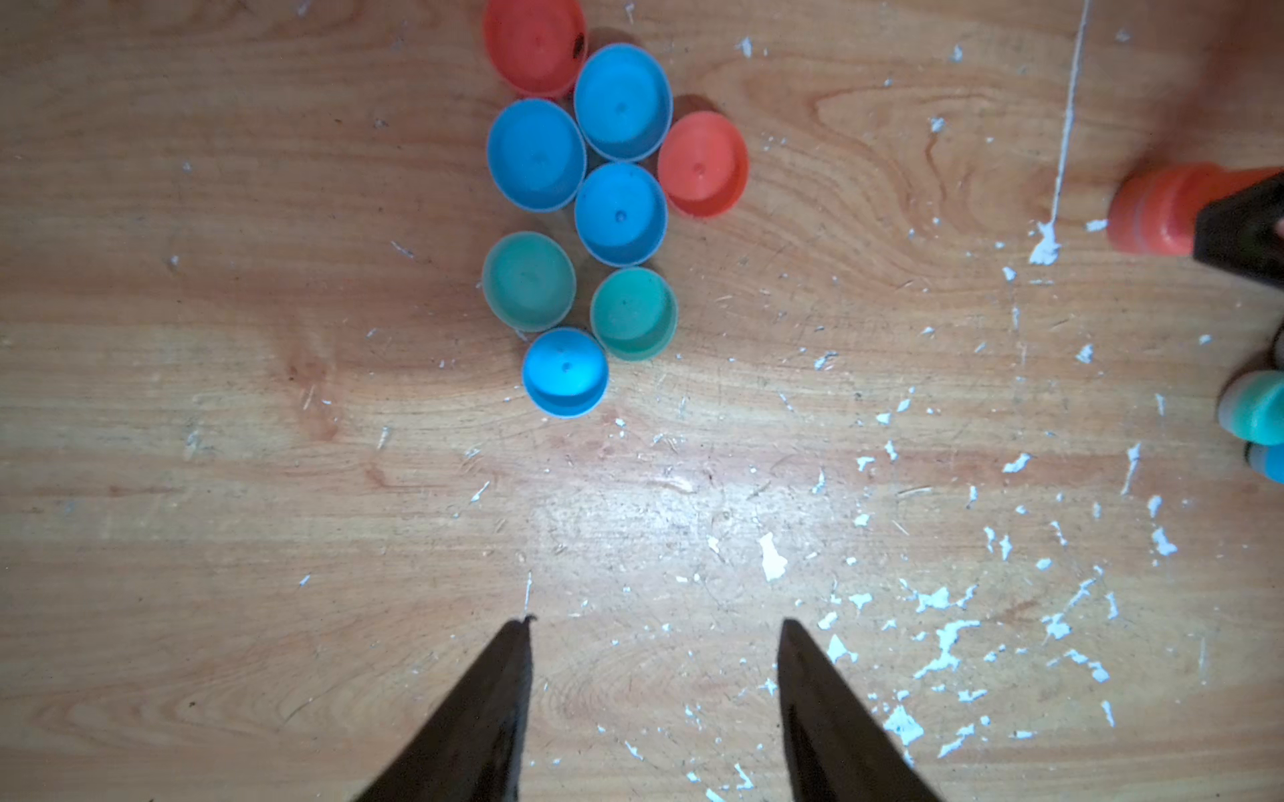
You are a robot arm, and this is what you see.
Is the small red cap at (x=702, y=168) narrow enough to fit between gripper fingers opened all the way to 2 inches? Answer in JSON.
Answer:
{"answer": true}
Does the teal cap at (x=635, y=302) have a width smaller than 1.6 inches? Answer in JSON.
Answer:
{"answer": true}
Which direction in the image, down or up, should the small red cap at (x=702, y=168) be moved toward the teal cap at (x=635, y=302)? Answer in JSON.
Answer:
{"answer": "down"}
